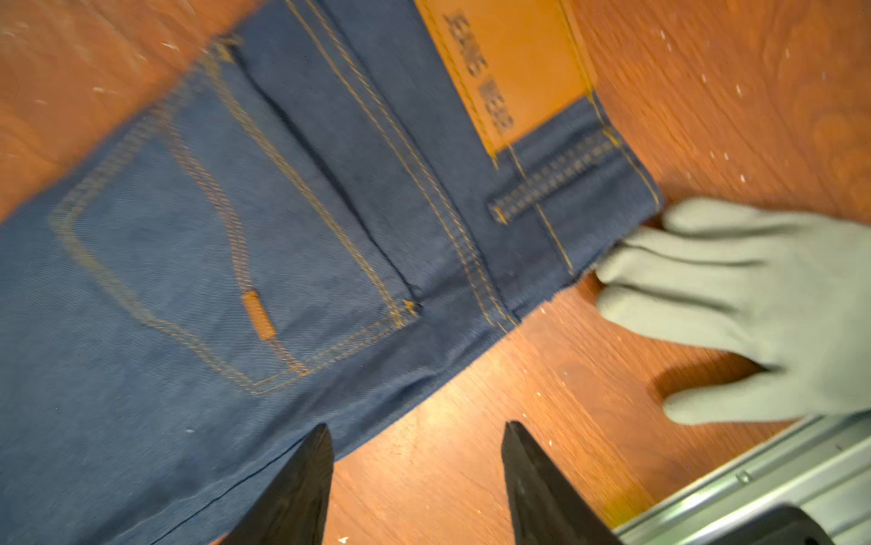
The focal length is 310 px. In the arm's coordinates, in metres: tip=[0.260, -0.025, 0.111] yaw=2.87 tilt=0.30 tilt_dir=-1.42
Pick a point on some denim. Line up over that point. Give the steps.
Denim: at (270, 265)
Going straight down, the gripper lands at: (434, 330)
Gap right in the picture ≈ -0.098 m
Gap up in the picture ≈ 0.033 m
Picture right, in the arm's axes = (cos(yaw), sin(yaw)) = (cos(2.87), sin(2.87)) = (-0.963, 0.268)
Picture up, in the arm's axes = (-sin(yaw), cos(yaw)) = (-0.268, -0.963)
Move = gap right × picture right + gap up × picture up = -0.098 × (-0.963, 0.268) + 0.033 × (-0.268, -0.963) = (0.086, -0.058) m
Goal = tip + move = (0.260, -0.025) + (0.086, -0.058) = (0.346, -0.083) m
Length of the move = √(0.086² + (-0.058)²) = 0.104 m
Lined up before the move (within 0.02 m)? 0.104 ≥ 0.02, so no
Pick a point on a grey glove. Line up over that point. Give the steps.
Grey glove: at (751, 282)
Going straight down, the gripper lands at: (434, 330)
Gap right in the picture ≈ 0.161 m
Gap up in the picture ≈ 0.031 m
Picture right, in the arm's axes = (cos(yaw), sin(yaw)) = (cos(2.87), sin(2.87)) = (-0.963, 0.268)
Picture up, in the arm's axes = (-sin(yaw), cos(yaw)) = (-0.268, -0.963)
Move = gap right × picture right + gap up × picture up = 0.161 × (-0.963, 0.268) + 0.031 × (-0.268, -0.963) = (-0.163, 0.013) m
Goal = tip + move = (0.260, -0.025) + (-0.163, 0.013) = (0.097, -0.012) m
Length of the move = √((-0.163)² + 0.013²) = 0.164 m
Lined up before the move (within 0.02 m)? 0.164 ≥ 0.02, so no
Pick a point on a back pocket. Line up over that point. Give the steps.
Back pocket: at (210, 228)
Going straight down, the gripper lands at: (434, 330)
Gap right in the picture ≈ -0.136 m
Gap up in the picture ≈ 0.053 m
Picture right, in the arm's axes = (cos(yaw), sin(yaw)) = (cos(2.87), sin(2.87)) = (-0.963, 0.268)
Picture up, in the arm's axes = (-sin(yaw), cos(yaw)) = (-0.268, -0.963)
Move = gap right × picture right + gap up × picture up = -0.136 × (-0.963, 0.268) + 0.053 × (-0.268, -0.963) = (0.117, -0.087) m
Goal = tip + move = (0.260, -0.025) + (0.117, -0.087) = (0.377, -0.112) m
Length of the move = √(0.117² + (-0.087)²) = 0.146 m
Lined up before the move (within 0.02 m)? 0.146 ≥ 0.02, so no
